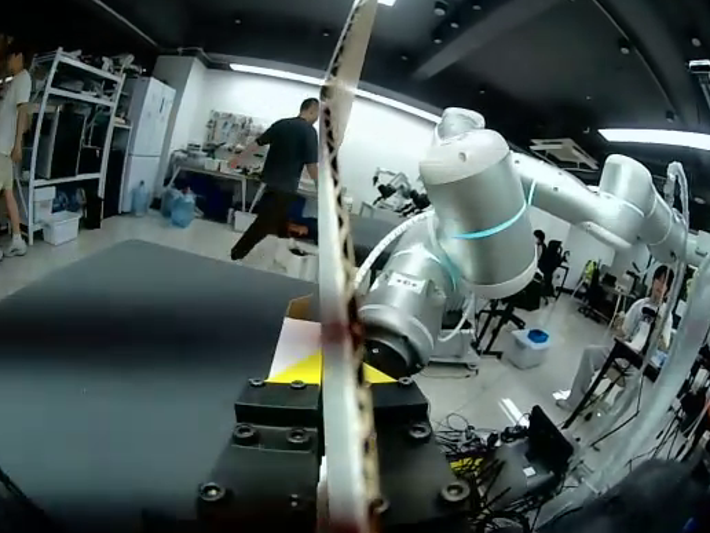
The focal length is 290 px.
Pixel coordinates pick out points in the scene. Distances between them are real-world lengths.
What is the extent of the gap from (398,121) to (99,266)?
16.806 ft

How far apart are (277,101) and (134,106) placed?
2453mm

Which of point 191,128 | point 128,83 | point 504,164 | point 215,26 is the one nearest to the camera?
point 504,164

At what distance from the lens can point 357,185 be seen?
4796 millimetres

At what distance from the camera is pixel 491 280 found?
28.7cm

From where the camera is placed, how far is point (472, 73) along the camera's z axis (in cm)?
357.0

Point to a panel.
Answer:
(330,229)

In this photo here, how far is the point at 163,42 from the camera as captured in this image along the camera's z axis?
9.640 ft

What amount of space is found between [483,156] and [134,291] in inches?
21.86

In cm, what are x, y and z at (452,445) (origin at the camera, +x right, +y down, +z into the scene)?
(48.6, 87.5, 116.8)

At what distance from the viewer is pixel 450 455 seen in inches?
43.18

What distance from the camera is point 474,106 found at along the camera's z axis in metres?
4.321

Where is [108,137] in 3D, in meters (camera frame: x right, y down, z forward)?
(-2.839, -1.465, 2.194)

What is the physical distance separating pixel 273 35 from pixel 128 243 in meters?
4.727

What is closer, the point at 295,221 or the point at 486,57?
the point at 486,57

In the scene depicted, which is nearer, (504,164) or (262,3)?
(504,164)

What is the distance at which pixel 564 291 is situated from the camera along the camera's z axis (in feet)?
18.600

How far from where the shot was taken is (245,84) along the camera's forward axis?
4.079 metres
